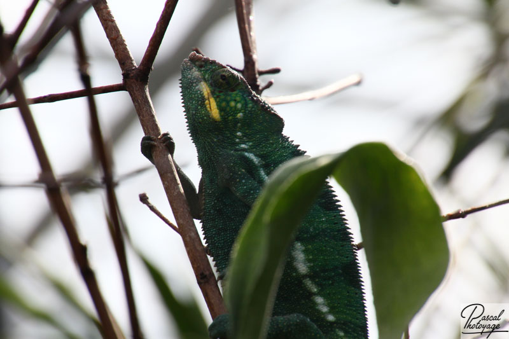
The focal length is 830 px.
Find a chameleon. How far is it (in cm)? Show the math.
Pixel: (236, 189)
Endpoints: (182, 62), (340, 336)
Size in the image = sqrt((340 - 182)^2 + (336 - 62)^2) = 316 px
Physical size: about 14.5 cm
Depth = focal length * physical size / size in the image = 830 * 14.5 / 316 = 38.1 cm
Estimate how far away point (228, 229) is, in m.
0.376
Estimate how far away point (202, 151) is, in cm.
40.1
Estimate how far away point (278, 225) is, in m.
0.244
